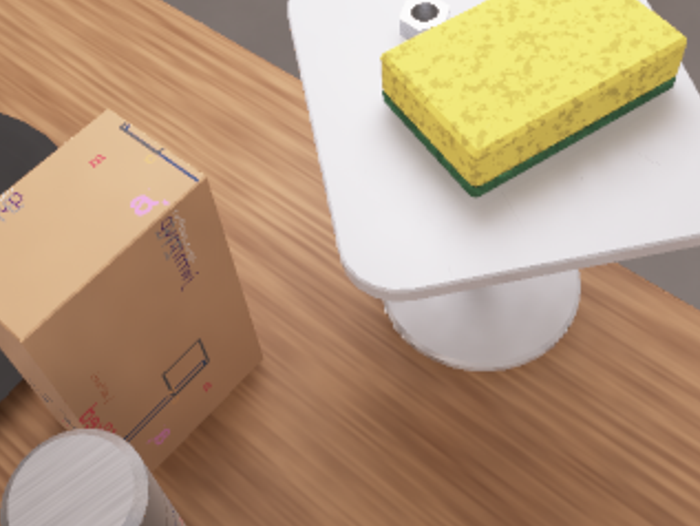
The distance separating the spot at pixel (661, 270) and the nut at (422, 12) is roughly 47 inches.
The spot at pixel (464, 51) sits 14 inches from the camera.
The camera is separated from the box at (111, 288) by 14 inches.
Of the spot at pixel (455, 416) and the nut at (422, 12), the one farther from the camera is the spot at pixel (455, 416).
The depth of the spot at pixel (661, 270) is 59 inches.
